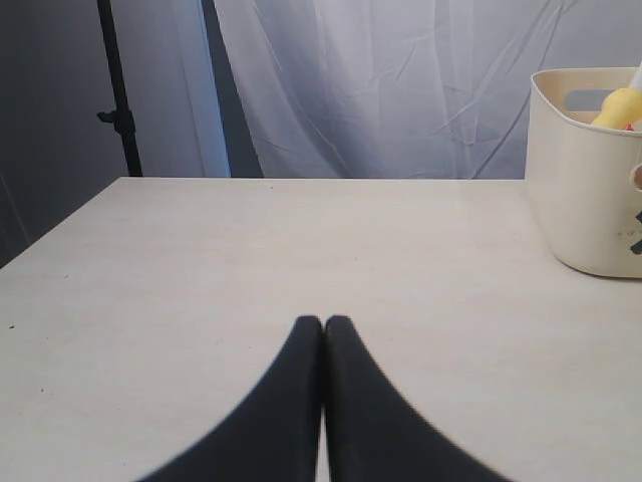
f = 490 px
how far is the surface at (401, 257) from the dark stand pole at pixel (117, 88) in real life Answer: 55.5cm
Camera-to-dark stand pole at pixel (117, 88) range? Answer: 79.6cm
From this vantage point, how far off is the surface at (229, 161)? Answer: 103.1cm
